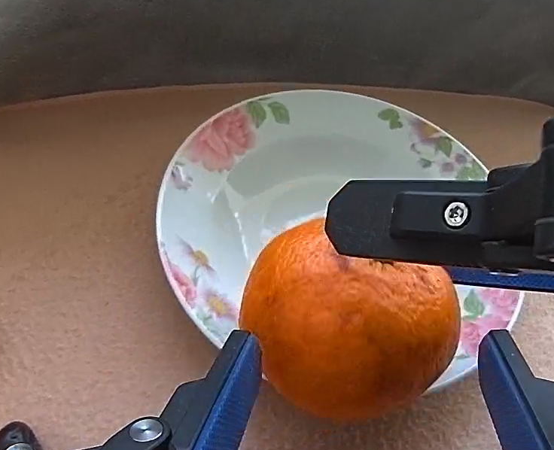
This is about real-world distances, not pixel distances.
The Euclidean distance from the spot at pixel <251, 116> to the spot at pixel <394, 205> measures 0.179 m.
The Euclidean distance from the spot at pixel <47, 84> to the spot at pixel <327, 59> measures 0.187 m.
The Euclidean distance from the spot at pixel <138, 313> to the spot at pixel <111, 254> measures 0.035 m.
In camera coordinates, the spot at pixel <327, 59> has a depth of 0.304 m.
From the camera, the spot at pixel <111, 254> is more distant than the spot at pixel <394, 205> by 0.121 m.
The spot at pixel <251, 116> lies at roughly 0.259 m from the camera.
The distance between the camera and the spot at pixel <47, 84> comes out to 0.249 m.
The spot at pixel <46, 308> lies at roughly 0.190 m from the camera.
